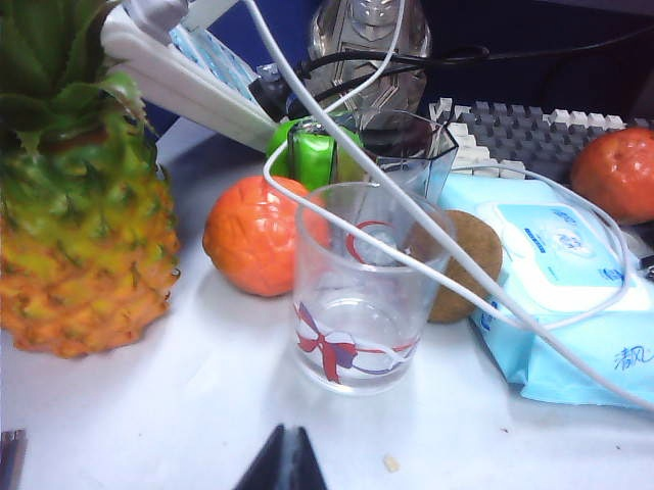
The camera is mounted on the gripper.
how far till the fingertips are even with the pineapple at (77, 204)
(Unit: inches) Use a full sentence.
Counting only the direction the gripper points, the pineapple at (77, 204) is ahead of the jaw tips by 4.6 inches.

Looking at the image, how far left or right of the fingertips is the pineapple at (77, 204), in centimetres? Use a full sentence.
Taken left-right from the claw, the pineapple at (77, 204) is located 10.2 centimetres to the left.

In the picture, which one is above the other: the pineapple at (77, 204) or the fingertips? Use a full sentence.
The pineapple at (77, 204) appears above the fingertips in the picture.

